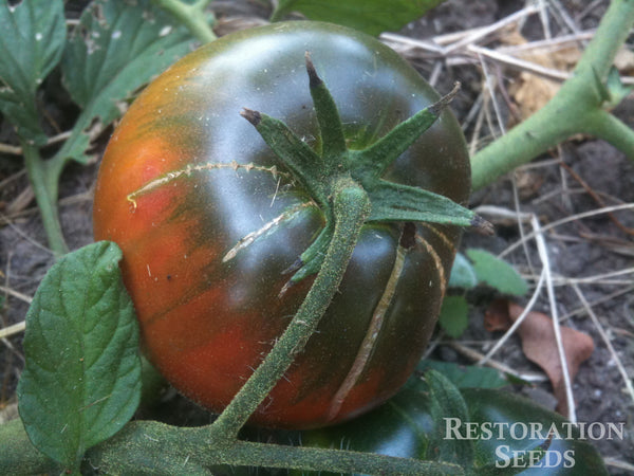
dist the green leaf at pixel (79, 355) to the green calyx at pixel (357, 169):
2.8 inches
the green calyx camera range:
7.5 inches
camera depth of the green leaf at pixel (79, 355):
8.3 inches
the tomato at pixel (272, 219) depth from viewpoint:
7.7 inches
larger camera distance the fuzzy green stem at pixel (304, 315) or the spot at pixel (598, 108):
the spot at pixel (598, 108)
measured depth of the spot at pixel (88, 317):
8.3 inches
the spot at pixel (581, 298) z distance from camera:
11.9 inches
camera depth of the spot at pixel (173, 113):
8.1 inches
